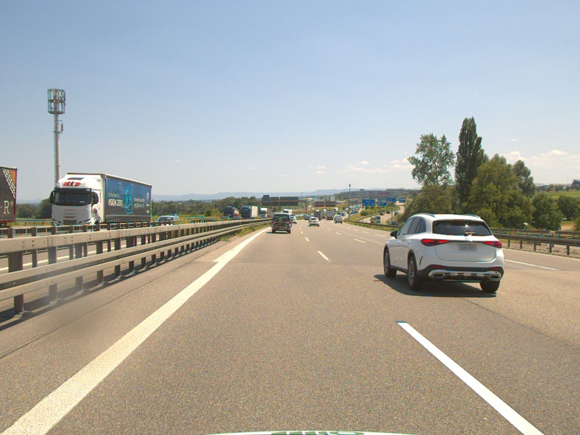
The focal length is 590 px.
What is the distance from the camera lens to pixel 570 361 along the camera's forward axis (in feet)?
21.2

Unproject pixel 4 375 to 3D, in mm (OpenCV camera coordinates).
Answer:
(-2676, 1414, 5485)

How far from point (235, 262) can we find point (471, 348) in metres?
12.4

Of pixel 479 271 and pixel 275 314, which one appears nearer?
pixel 275 314

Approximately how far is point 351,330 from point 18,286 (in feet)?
14.8

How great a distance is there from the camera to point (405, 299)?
1115 cm

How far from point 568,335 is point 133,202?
4244 centimetres

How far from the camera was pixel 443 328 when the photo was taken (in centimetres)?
824

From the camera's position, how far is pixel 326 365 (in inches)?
235

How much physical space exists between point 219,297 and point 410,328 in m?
4.09

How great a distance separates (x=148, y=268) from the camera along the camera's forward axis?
16.6 meters

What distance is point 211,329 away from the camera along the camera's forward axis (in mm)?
7873

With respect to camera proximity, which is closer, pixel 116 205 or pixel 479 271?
pixel 479 271

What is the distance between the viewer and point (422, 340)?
740 cm

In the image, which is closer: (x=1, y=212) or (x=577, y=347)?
(x=577, y=347)

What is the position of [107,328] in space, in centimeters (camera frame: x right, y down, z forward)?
(-244, 143, 785)

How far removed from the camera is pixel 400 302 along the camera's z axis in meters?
10.8

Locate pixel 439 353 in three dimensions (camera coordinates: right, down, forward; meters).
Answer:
(1.71, 1.48, 6.71)

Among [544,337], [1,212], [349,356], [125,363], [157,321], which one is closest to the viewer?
[125,363]

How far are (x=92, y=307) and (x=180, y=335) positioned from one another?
108 inches

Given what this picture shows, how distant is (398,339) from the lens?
741 cm

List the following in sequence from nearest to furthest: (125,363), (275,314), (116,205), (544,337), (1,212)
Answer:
(125,363) < (544,337) < (275,314) < (1,212) < (116,205)

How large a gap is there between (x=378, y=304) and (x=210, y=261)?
9.71m
